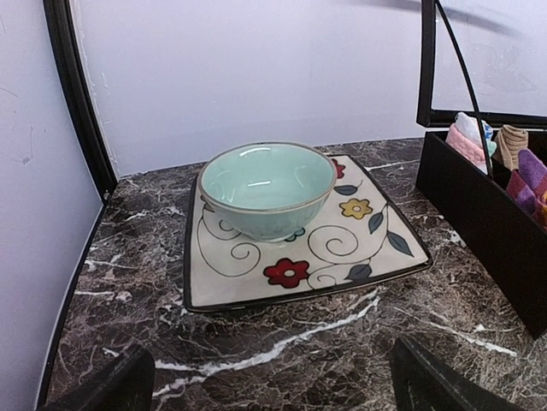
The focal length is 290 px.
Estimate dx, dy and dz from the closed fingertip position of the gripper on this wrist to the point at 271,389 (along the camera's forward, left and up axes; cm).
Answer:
(7.6, -0.1, -6.6)

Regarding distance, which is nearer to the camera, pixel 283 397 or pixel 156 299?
pixel 283 397

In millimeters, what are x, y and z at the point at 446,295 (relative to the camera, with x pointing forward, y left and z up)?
(211, -154, -76)

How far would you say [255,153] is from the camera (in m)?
0.296

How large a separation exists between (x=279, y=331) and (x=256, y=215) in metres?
0.088

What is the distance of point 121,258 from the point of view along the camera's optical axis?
0.277 meters

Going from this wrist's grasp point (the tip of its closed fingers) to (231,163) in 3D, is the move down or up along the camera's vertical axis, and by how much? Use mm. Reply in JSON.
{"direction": "up", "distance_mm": 97}

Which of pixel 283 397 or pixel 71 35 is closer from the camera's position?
pixel 283 397

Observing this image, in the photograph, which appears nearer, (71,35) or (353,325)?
(353,325)

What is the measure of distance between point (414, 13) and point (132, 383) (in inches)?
21.36

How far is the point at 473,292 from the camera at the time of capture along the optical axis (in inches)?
8.19

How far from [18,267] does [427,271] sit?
0.394 m

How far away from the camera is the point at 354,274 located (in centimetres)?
22.3

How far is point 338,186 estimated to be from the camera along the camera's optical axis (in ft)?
1.112

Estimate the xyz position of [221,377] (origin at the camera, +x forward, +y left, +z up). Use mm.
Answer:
(177, 31, -117)

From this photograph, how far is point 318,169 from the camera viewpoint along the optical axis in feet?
0.881

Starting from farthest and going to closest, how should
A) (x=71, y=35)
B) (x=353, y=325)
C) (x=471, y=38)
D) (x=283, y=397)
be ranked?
1. (x=471, y=38)
2. (x=71, y=35)
3. (x=353, y=325)
4. (x=283, y=397)

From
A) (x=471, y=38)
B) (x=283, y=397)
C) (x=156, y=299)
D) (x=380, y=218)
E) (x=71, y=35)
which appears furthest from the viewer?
(x=471, y=38)

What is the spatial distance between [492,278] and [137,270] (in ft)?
1.127

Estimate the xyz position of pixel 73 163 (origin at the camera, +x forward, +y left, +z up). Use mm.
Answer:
(359, 281, 63)

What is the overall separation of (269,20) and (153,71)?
18.2cm

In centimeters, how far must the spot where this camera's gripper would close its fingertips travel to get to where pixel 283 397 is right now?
9.9

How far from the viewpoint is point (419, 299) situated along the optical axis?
0.700ft

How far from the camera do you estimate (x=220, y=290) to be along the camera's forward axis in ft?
0.722

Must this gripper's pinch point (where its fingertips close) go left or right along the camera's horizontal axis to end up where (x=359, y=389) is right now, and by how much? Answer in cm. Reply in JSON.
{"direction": "right", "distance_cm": 5.9}

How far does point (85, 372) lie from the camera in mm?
173

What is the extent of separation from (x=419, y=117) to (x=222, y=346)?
1.060 ft
